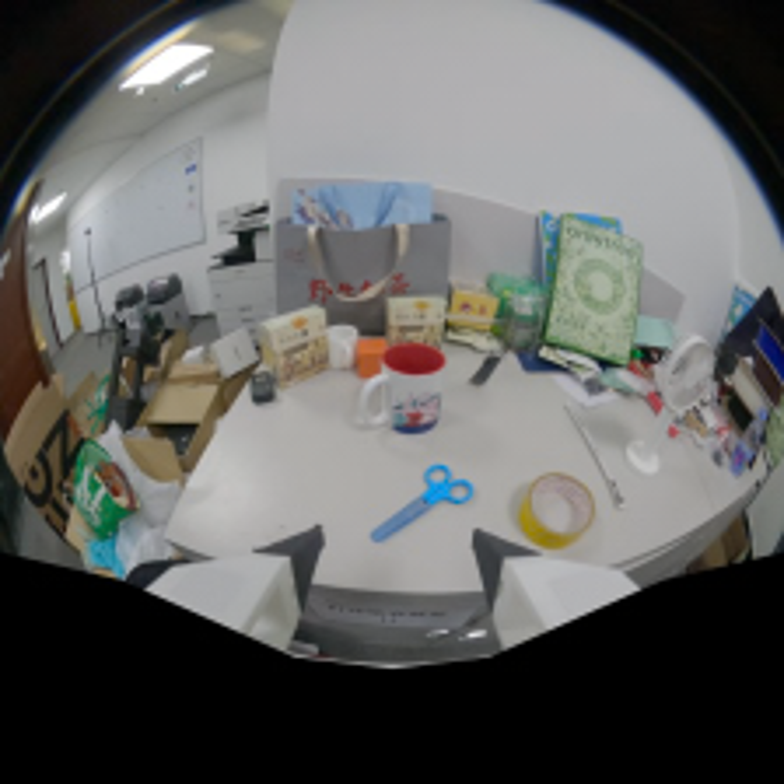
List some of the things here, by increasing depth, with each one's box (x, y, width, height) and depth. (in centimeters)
yellow tape roll: [518, 472, 77, 78], 29.9 cm
blue scissors: [371, 466, 101, 76], 32.9 cm
white mug: [357, 343, 87, 91], 35.3 cm
beige box: [259, 304, 70, 84], 45.7 cm
orange cube: [357, 340, 31, 38], 46.4 cm
green book: [542, 214, 102, 150], 49.2 cm
gray paper bag: [276, 214, 176, 122], 49.5 cm
white mug: [326, 326, 31, 45], 49.8 cm
beige box: [385, 298, 63, 48], 50.6 cm
green snack bag: [486, 273, 60, 63], 57.5 cm
brown cardboard box: [136, 382, 88, 90], 71.4 cm
brown cardboard box: [168, 360, 52, 25], 82.5 cm
gray printer: [147, 273, 42, 59], 215.0 cm

